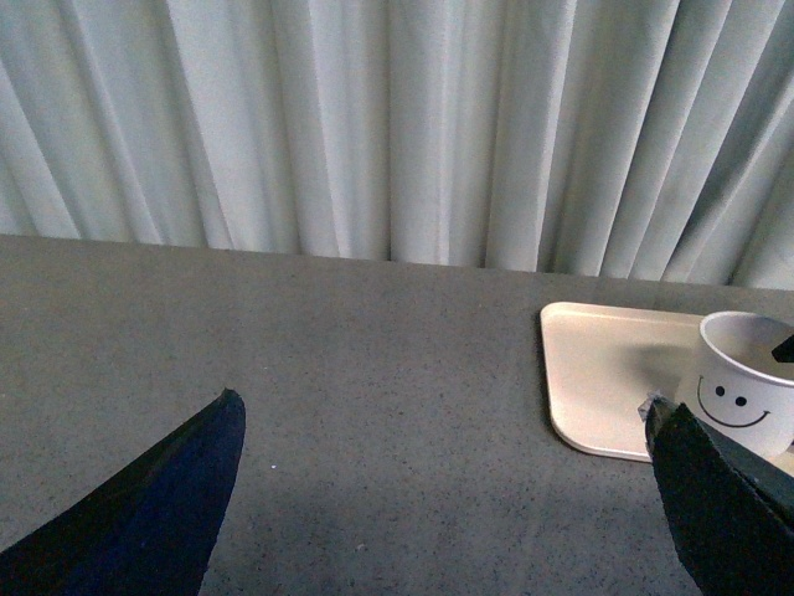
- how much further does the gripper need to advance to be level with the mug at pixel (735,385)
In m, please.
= 0.200
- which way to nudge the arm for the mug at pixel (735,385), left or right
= right
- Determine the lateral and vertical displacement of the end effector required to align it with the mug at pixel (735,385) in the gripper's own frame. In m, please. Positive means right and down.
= 0.236, 0.158
